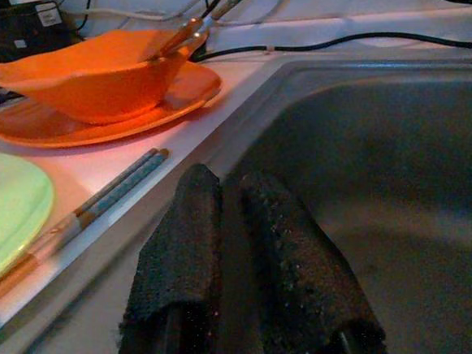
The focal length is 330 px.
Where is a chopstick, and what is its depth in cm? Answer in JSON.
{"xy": [52, 240], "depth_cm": 17.3}
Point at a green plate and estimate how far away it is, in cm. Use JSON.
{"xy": [2, 192], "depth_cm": 22.2}
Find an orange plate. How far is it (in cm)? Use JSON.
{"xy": [30, 124], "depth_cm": 33.1}
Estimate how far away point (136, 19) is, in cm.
53.6
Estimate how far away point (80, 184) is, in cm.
23.0
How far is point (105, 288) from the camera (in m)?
0.15
